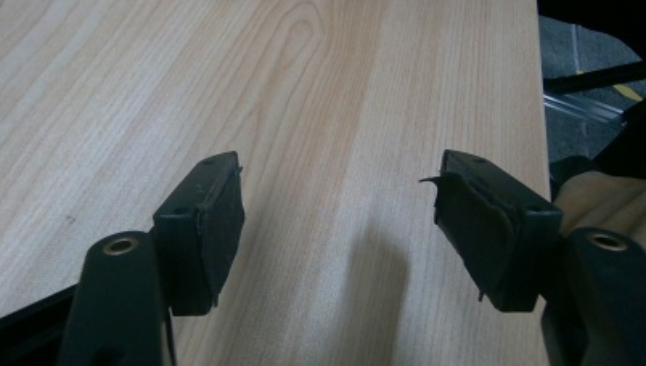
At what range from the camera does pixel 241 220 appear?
0.107 m

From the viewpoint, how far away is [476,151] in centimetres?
14.3

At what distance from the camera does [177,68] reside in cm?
13.5

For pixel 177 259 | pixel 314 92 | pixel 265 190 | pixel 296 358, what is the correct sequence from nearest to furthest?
pixel 177 259 → pixel 296 358 → pixel 265 190 → pixel 314 92

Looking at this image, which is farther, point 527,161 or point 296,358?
point 527,161

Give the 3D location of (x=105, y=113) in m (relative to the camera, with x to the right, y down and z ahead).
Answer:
(-0.077, -0.025, 0.121)

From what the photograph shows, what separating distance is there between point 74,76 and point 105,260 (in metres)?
0.095

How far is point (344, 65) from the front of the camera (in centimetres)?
15.1

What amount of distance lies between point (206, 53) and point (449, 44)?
11.2 cm

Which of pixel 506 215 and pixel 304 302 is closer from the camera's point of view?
pixel 506 215

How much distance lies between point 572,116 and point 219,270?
1.113 metres

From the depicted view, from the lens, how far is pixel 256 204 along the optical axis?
11.6cm

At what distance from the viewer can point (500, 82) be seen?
0.163m

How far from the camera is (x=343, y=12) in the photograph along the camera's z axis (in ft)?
0.542

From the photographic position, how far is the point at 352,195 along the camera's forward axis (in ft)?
0.408

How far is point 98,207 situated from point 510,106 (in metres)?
0.167

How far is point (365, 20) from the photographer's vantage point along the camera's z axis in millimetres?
165

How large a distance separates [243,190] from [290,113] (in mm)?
37

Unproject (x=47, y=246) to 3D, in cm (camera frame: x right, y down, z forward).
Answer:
(-8.1, 1.9, 10.0)

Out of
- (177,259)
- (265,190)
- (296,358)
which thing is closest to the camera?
(177,259)

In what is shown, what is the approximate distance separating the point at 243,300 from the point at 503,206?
7.5cm

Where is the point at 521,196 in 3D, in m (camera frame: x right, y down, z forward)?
(0.042, 0.003, 0.074)

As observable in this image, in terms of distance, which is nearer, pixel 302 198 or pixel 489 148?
pixel 302 198
